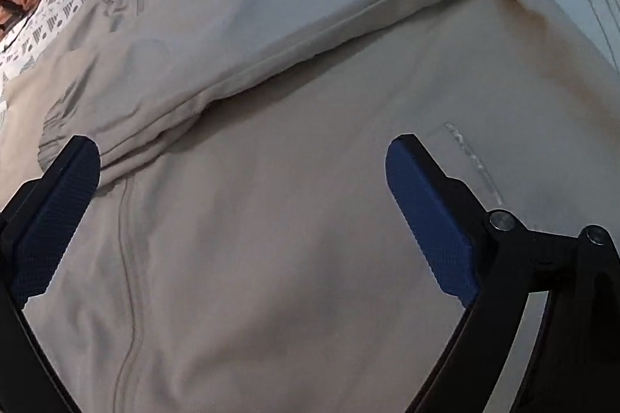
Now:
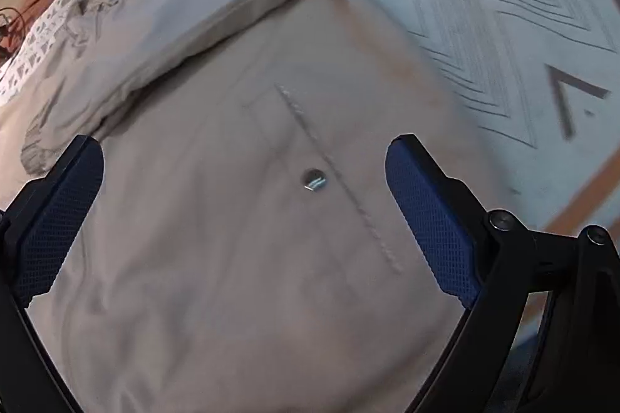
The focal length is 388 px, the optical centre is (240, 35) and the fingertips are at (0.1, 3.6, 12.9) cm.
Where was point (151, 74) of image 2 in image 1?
[245, 82]
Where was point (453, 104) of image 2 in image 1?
out of view
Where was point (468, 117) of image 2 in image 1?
out of view
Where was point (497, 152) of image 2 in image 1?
out of view
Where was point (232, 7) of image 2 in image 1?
[372, 2]
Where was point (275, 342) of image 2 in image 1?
out of view
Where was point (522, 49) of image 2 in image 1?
out of view
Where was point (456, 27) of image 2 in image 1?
out of view
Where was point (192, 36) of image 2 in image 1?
[310, 36]
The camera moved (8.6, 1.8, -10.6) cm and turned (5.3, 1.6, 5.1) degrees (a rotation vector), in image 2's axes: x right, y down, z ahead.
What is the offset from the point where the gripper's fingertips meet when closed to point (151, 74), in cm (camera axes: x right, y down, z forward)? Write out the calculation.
In image 1: (245, 82)
Lens distortion: small
Corrected for the turn = (245, 82) rotated by (-5.3, -1.6, -5.1) degrees = (240, 119)
Parallax in x = 240 - 151 = 89 px
Pixels from centre = 240 - 240 = 0 px
Depth = (focal length * move right - pixels from centre * move ahead) / parallax = (388 * 8.6 - 0 * (-10.6)) / 89 = (3336.8 - 0) / 89 = 3336.8 / 89 = 37.5 cm
Right of the camera ≈ -8.9 cm
Down from the camera ≈ 3.9 cm
From the fingertips = (right, down, depth) - fingertips = (-8.9, 3.9, 37.5) - (0.1, 3.6, 12.9) = (-9.0, 0.3, 24.6) cm
Between the fingers? no
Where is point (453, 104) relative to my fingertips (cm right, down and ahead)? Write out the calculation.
In image 1: out of view, so can't triangulate
Depth ≈ 20.1 cm
Right of the camera ≈ 12.5 cm
Down from the camera ≈ 4.1 cm
From the fingertips = (right, down, depth) - fingertips = (12.5, 4.1, 20.1) - (0.1, 3.6, 12.9) = (12.4, 0.5, 7.2) cm
Between the fingers? no
